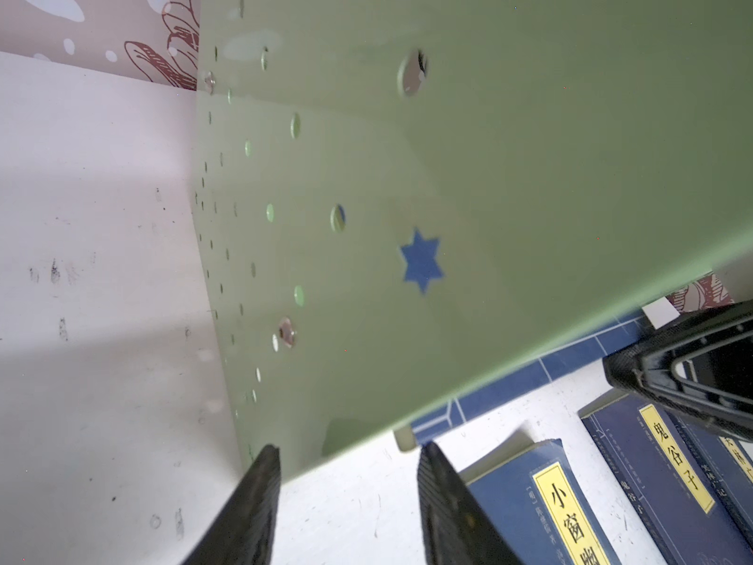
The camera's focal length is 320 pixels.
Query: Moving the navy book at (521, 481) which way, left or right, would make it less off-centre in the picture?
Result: Left.
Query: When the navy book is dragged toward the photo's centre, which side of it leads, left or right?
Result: Left.
